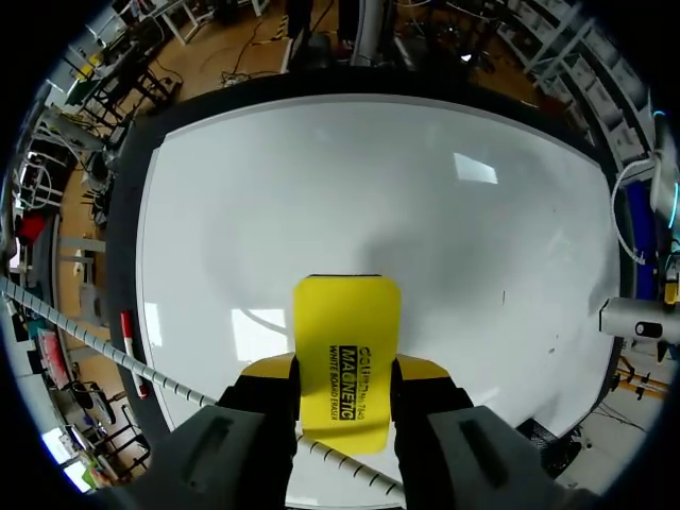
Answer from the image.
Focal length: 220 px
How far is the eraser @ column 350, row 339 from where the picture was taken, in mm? 91 mm
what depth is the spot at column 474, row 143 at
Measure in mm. 207 mm
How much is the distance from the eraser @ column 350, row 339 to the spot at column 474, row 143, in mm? 256 mm
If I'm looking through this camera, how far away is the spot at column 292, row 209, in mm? 205 mm
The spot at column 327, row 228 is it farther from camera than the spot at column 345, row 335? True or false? true
